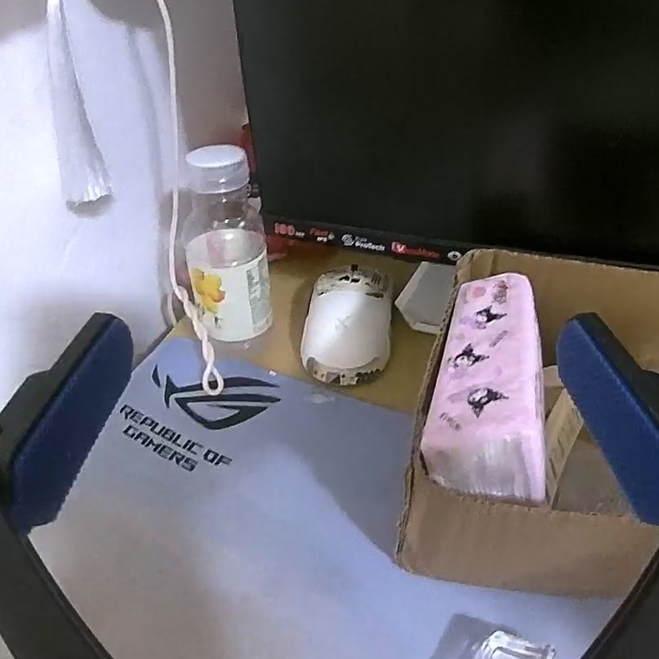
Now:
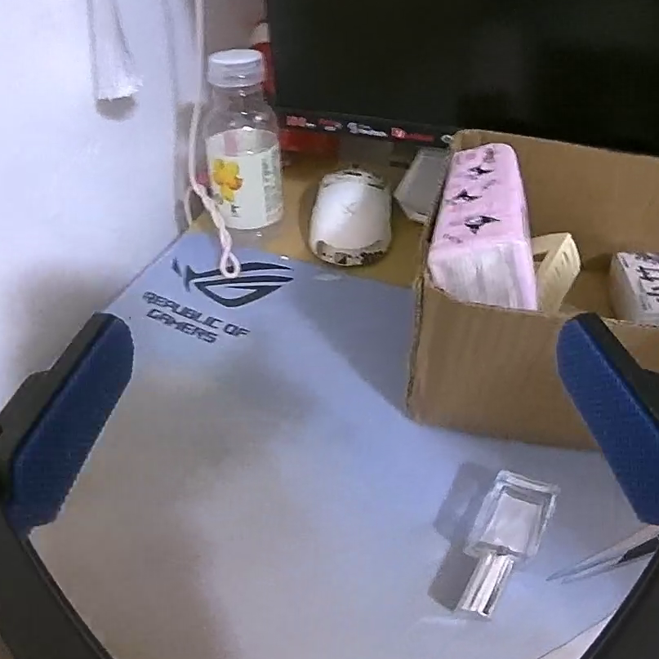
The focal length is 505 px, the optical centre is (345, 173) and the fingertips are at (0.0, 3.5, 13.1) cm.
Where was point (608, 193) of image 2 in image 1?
[632, 312]
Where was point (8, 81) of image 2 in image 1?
out of view
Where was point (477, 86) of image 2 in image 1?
[487, 190]
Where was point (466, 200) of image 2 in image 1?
[471, 361]
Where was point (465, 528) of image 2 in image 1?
out of view
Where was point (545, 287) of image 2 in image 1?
[552, 444]
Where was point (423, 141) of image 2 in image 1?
[427, 256]
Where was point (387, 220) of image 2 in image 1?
[386, 333]
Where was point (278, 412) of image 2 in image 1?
[261, 552]
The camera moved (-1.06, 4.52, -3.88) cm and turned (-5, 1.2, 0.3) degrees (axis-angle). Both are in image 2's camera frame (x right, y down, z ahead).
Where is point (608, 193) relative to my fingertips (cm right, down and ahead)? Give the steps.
In image 1: (632, 312)
Lens distortion: too large to triangulate
Depth by eye ≈ 30.0 cm
Right of the camera ≈ 17.3 cm
Down from the camera ≈ 1.4 cm
Offset = (right, down, depth) − fingertips = (17.3, 1.4, 30.0) − (0.0, 3.5, 13.1) = (17.3, -2.1, 16.9) cm
If I closed now, would that point be between the fingertips? no
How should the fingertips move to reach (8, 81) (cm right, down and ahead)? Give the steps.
In image 1: out of view, so can't triangulate
Depth by eye ≈ 26.1 cm
Right of the camera ≈ -21.1 cm
Down from the camera ≈ -5.8 cm
Offset = (right, down, depth) − fingertips = (-21.1, -5.8, 26.1) − (0.0, 3.5, 13.1) = (-21.1, -9.3, 13.0) cm
If I closed now, would that point be between the fingertips? no
